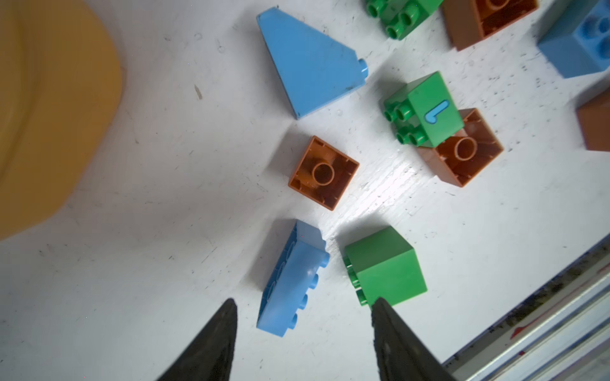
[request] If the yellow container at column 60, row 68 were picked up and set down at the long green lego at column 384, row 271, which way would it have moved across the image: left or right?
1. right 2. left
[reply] 1
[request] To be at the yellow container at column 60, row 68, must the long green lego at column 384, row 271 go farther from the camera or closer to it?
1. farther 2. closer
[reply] 2
